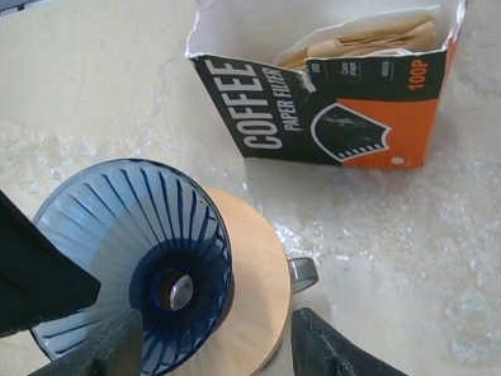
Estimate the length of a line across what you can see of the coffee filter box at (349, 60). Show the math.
True size ~ 13.1 cm
Edges: (190, 60), (450, 60)
Size in pixels = 450 - 190 = 260 px
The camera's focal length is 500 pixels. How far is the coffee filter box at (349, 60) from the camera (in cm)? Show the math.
Distance = focal length * true size / size in pixels = 500 * 13.1 / 260 = 25.2 cm
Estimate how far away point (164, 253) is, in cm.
26.3
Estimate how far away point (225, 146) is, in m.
0.396
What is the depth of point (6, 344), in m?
0.406
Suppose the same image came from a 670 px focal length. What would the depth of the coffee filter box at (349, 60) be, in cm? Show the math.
Distance = focal length * true size / size in pixels = 670 * 13.1 / 260 = 33.8 cm
